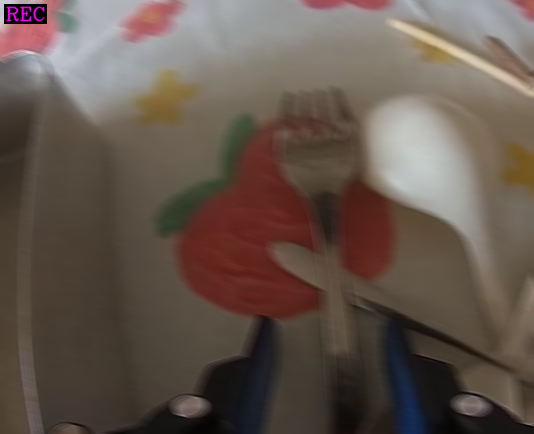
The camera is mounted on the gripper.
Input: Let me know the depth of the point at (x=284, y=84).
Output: 17.1 centimeters.
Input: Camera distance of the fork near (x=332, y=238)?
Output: 13.3 centimeters.
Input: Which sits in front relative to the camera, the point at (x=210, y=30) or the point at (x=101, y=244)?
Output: The point at (x=101, y=244).
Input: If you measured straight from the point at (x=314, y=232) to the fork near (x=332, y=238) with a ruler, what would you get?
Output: 1.0 centimeters.
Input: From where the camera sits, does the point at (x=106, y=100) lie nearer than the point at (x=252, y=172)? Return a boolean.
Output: False
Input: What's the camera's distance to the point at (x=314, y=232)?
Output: 14.2 centimeters.
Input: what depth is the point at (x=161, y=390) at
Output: 12.8 centimeters.
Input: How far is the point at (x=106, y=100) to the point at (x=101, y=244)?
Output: 8.0 centimeters.
